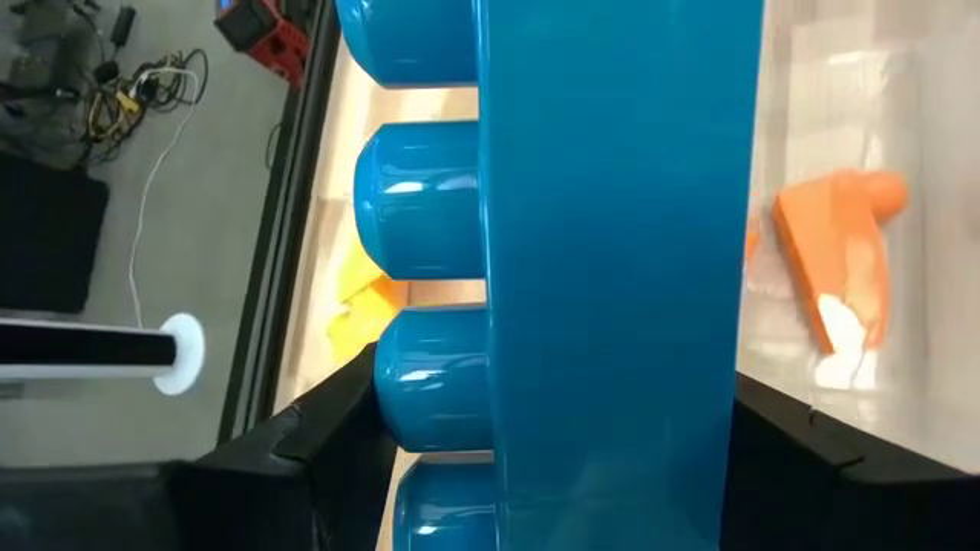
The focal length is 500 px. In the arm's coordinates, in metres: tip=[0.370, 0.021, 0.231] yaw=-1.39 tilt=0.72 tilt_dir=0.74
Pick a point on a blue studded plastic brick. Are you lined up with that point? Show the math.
Blue studded plastic brick: at (614, 262)
Going straight down, the gripper lands at: (540, 366)
Offset right in the picture: about 0.025 m
Offset up in the picture: about 0.012 m
Picture right, in the arm's axes = (cos(yaw), sin(yaw)) = (cos(-1.39), sin(-1.39)) = (0.180, -0.984)
Picture up, in the arm's axes = (-sin(yaw), cos(yaw)) = (0.984, 0.180)
Move = offset right * picture right + offset up * picture up = 0.025 * (0.180, -0.984) + 0.012 * (0.984, 0.180) = (0.016, -0.022) m
New position = tip + move = (0.370, 0.021) + (0.016, -0.022) = (0.386, -0.001) m
Length of the move = sqrt(0.016^2 + (-0.022)^2) = 0.027 m
Lined up (within 0.02 m)? 0.027 >= 0.02, so no
